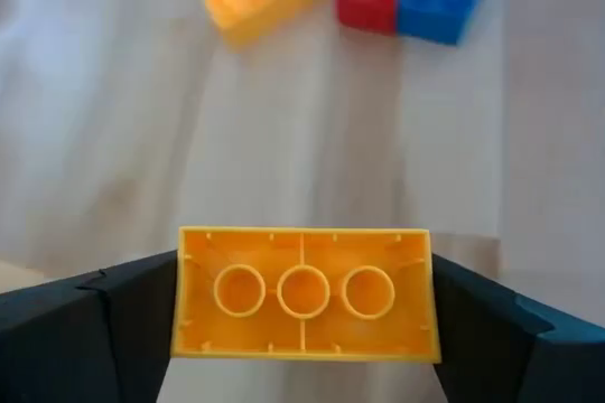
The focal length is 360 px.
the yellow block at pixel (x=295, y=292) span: 2.5 in
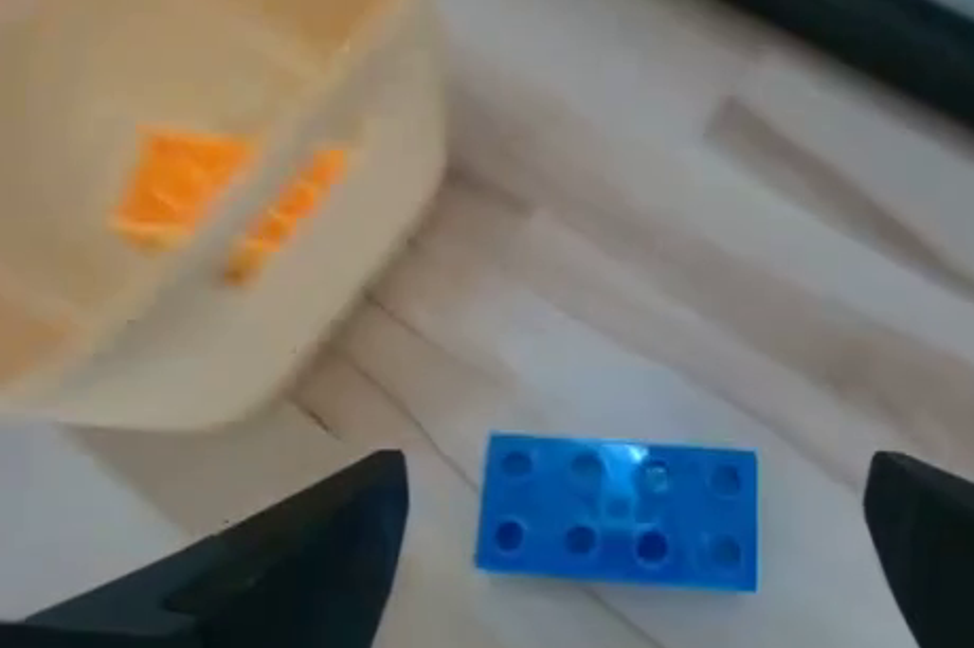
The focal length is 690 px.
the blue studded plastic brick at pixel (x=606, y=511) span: 2.4 in
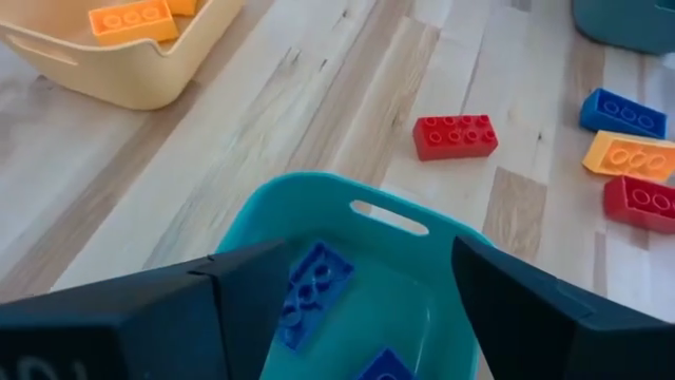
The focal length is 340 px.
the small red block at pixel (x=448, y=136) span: 2.6 in
